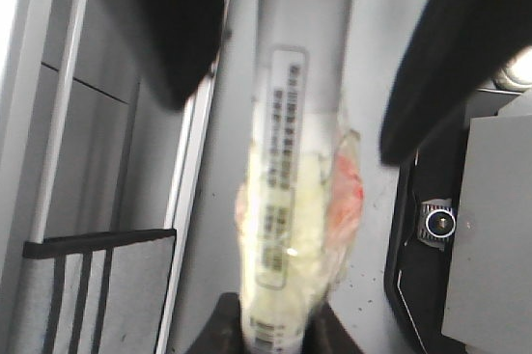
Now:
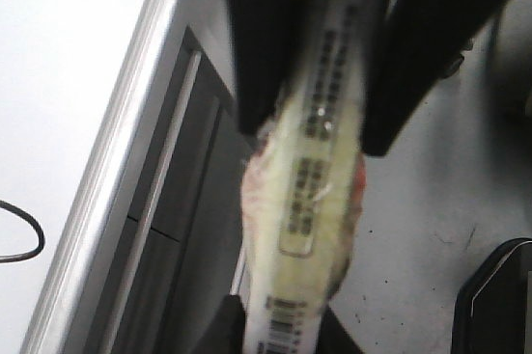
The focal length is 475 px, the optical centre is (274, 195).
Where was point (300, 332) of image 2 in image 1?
moved
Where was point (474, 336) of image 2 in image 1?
[417, 182]
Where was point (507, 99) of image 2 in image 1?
out of view
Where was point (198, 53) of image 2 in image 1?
out of view
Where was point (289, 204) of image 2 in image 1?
moved
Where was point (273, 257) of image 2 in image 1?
moved
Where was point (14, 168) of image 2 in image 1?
out of view
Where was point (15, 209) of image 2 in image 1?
out of view
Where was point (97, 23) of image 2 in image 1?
out of view
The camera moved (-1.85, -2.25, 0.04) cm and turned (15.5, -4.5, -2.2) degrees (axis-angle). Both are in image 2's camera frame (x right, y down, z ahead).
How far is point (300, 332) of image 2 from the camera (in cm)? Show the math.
Match in image 1: it moved, so can't triangulate
Depth by eye ≈ 8.2 cm
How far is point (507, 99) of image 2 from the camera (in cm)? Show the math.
Match in image 1: out of view, so can't triangulate
Depth by eye ≈ 104.5 cm
